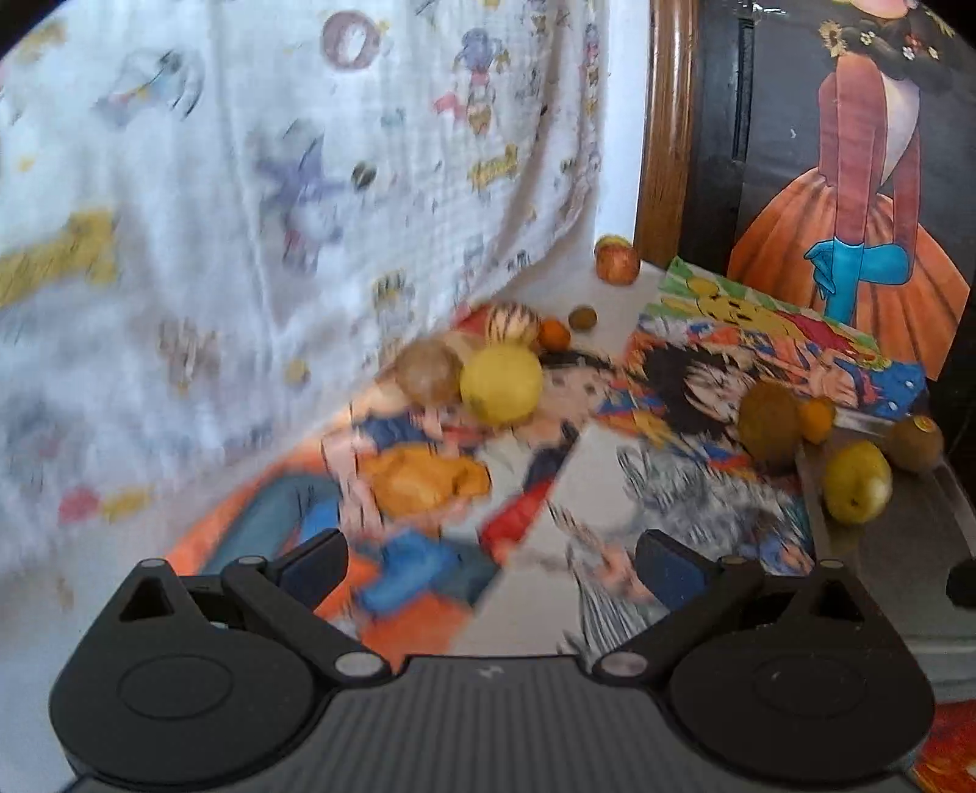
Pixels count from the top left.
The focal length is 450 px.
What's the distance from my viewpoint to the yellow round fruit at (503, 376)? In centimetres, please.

Estimated at 28.4 centimetres.

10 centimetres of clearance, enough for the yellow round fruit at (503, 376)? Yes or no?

yes

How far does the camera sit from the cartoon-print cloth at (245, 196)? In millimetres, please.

149 millimetres.

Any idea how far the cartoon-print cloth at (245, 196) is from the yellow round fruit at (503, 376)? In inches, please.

Roughly 7.3 inches in a straight line.

